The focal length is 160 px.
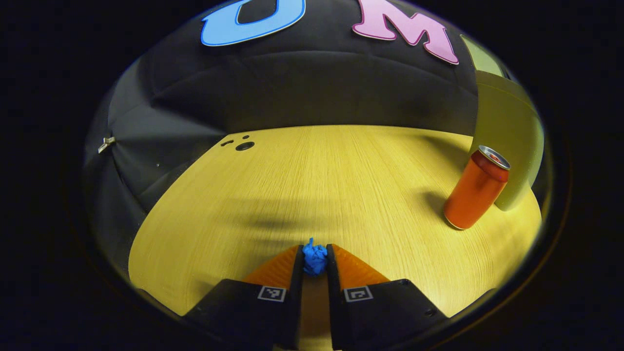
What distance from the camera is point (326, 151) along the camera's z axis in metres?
0.321

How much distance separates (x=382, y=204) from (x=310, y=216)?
98 mm

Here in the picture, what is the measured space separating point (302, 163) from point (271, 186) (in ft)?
0.273

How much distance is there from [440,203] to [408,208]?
0.226ft

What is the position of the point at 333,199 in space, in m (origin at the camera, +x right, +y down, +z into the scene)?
(0.029, 0.029, 0.209)

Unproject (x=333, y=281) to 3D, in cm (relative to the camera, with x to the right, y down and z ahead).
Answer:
(1.3, 7.2, 7.9)

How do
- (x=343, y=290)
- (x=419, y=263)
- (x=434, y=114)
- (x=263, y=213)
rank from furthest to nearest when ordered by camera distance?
(x=434, y=114), (x=263, y=213), (x=419, y=263), (x=343, y=290)

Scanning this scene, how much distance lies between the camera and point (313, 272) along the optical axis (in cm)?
10.8

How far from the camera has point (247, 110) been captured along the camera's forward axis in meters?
0.388

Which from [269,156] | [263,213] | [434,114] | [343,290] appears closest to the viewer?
[343,290]

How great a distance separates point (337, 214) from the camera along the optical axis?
0.617 ft

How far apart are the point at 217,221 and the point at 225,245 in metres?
0.048

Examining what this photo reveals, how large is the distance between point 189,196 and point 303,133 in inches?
13.04

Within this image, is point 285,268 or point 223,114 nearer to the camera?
point 285,268

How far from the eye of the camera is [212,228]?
6.72 inches

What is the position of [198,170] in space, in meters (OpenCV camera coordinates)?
(-0.271, -0.026, 0.297)

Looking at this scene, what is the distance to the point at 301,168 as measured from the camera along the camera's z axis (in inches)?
10.76

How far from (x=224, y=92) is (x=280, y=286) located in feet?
1.617

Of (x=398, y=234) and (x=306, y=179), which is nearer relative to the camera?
(x=398, y=234)

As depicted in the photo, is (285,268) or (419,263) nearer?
(285,268)

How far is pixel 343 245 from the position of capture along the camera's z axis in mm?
152

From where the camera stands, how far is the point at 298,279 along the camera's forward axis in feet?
0.263

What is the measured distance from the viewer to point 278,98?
14.21 inches
